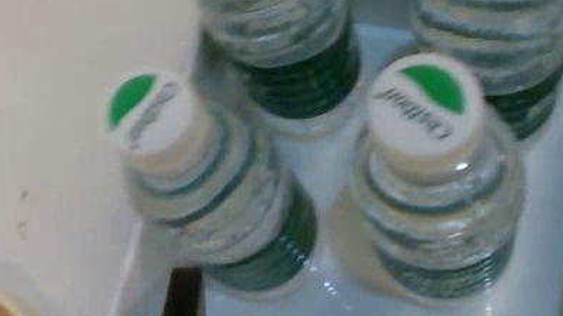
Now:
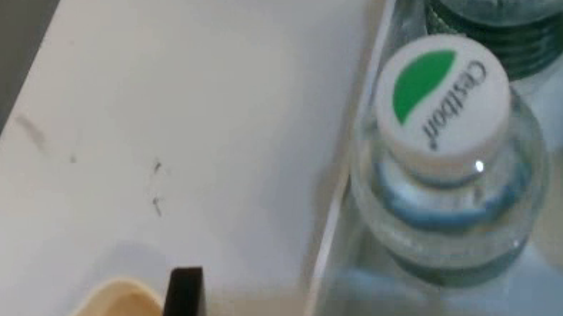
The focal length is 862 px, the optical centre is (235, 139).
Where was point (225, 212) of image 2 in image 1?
[78, 233]
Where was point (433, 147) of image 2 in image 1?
[138, 147]
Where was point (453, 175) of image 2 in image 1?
[165, 171]
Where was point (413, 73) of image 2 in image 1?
[129, 91]
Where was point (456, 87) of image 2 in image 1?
[158, 102]
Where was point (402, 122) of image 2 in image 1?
[117, 128]
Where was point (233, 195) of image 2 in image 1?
[87, 218]
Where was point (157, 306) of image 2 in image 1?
out of view
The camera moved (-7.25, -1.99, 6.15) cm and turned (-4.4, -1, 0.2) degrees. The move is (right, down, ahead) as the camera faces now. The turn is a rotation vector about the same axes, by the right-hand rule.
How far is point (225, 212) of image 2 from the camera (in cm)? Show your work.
In image 1: (78, 233)
Lens distortion: small
Without the rotation = (78, 233) rotated by (4.4, 1, -0.2) degrees = (95, 167)
Disparity in x = 95 - 225 = -130 px
Pixels from centre = 95 - 235 = -140 px
Depth = (focal length · move right - pixels from centre · move ahead) / disparity = (862 · (-7.25) - (-140) · 6.15) / (-130) = (-6249.5 - (-861)) / (-130) = -5388.5 / (-130) = 41.5 cm
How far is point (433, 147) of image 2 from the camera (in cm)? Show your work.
In image 1: (138, 147)
Lens distortion: small
Without the rotation = (138, 147) rotated by (4.4, 1, -0.2) degrees = (153, 81)
Disparity in x = 153 - 433 = -280 px
Pixels from centre = 153 - 235 = -82 px
Depth = (focal length · move right - pixels from centre · move ahead) / disparity = (862 · (-7.25) - (-82) · 6.15) / (-280) = (-6249.5 - (-504.3)) / (-280) = -5745.2 / (-280) = 20.5 cm
